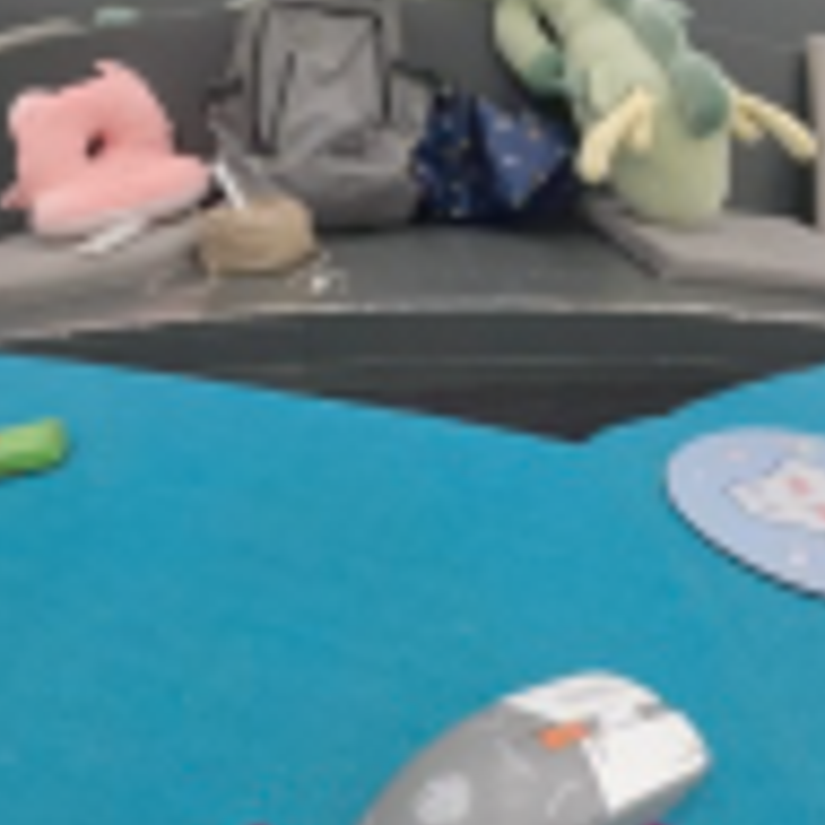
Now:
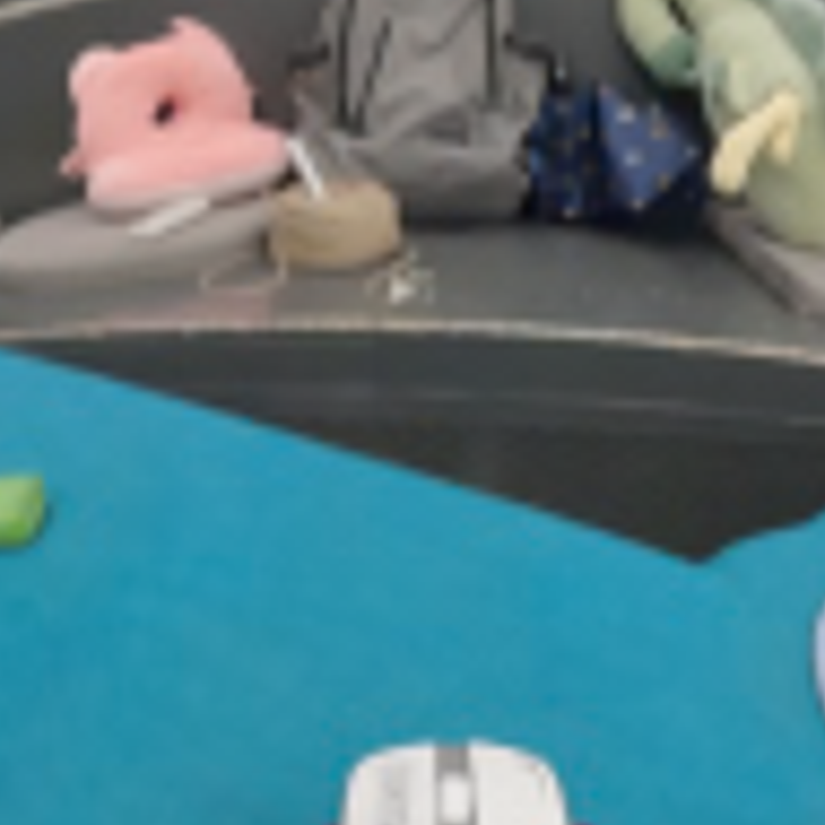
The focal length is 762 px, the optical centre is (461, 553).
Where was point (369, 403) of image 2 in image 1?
[301, 376]
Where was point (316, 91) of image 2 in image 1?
[230, 120]
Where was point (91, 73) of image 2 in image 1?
[28, 113]
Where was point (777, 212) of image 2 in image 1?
[641, 196]
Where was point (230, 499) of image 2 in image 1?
[214, 426]
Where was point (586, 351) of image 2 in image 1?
[479, 318]
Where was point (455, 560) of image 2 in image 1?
[394, 446]
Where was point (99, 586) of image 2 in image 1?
[125, 484]
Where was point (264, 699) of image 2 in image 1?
[269, 531]
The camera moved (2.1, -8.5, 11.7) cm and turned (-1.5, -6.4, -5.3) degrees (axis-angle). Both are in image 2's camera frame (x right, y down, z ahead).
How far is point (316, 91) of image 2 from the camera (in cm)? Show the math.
In image 1: (230, 120)
Lens distortion: too large to triangulate
Depth by eye ≈ 86.0 cm
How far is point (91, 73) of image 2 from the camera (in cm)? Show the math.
In image 1: (28, 113)
Lens distortion: too large to triangulate
Depth by eye ≈ 81.2 cm
